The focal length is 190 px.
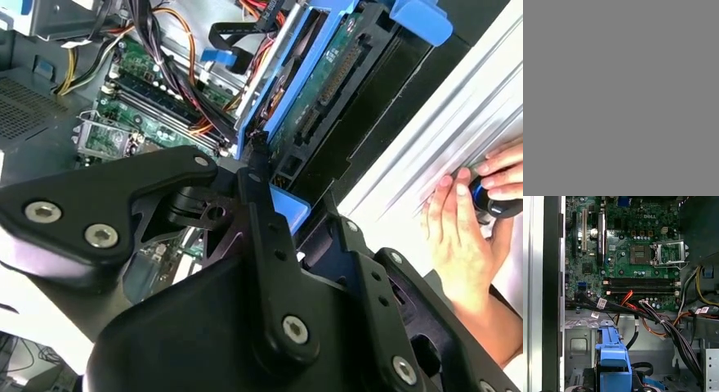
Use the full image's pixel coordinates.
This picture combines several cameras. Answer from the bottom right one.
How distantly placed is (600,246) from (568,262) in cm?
9.3

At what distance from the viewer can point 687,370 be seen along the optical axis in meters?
0.392

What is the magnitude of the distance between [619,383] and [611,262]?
308mm

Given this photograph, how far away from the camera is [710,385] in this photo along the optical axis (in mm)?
268

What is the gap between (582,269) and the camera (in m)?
0.390

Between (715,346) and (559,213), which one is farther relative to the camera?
(715,346)

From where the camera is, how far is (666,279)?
0.414 meters

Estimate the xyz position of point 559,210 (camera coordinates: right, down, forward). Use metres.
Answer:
(-0.078, -0.106, 0.237)

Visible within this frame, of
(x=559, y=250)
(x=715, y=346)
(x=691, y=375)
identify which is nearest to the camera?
(x=559, y=250)

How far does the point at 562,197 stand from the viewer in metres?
0.244

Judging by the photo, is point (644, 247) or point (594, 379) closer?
point (594, 379)

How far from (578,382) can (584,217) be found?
32.4cm

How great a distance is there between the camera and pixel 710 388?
0.268m

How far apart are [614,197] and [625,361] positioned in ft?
1.196

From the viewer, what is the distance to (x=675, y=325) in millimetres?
396

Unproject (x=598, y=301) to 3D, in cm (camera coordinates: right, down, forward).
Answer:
(-3.9, 1.3, 32.7)

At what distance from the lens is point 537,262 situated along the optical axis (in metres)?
0.392

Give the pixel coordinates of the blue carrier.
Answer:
(612,359)
